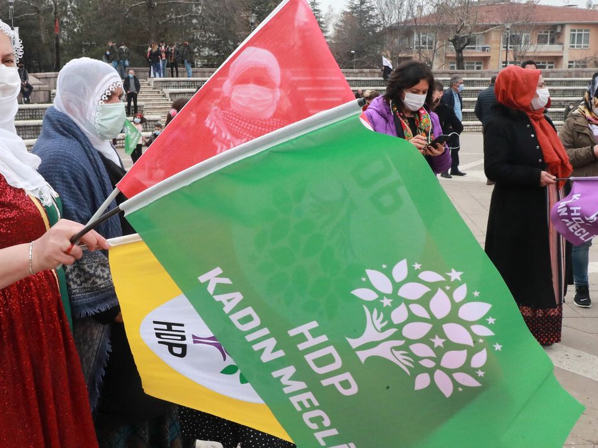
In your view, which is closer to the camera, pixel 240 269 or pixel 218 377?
pixel 240 269

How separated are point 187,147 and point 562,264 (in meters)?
3.89

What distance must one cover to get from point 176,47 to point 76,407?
32051mm

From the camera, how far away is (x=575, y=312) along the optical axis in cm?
547

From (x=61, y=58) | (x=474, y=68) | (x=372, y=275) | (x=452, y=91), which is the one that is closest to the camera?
(x=372, y=275)

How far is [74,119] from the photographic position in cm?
261

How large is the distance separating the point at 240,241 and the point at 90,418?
101 cm

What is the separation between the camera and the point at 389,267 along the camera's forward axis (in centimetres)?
141

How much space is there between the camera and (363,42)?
57.2m

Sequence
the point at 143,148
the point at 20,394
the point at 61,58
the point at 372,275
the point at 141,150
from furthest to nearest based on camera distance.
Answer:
the point at 61,58 > the point at 143,148 > the point at 141,150 > the point at 20,394 > the point at 372,275

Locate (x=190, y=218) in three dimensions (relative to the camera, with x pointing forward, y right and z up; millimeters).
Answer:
(1465, -239, 12)

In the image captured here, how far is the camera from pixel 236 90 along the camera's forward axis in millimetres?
1515

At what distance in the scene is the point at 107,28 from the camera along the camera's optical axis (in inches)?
1633

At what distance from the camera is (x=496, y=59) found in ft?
236

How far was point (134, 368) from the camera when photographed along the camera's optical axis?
2448 millimetres

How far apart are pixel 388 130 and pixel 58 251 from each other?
336 centimetres

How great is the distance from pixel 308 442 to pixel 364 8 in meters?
63.3

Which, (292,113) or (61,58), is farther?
(61,58)

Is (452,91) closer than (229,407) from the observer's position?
No

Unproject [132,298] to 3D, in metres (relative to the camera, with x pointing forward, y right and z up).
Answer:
(1.97, -0.50, -0.22)

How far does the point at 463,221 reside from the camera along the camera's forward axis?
1.50 meters

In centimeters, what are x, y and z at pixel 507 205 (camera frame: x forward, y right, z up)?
(472, 145, 13)

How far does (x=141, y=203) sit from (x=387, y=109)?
3474 millimetres
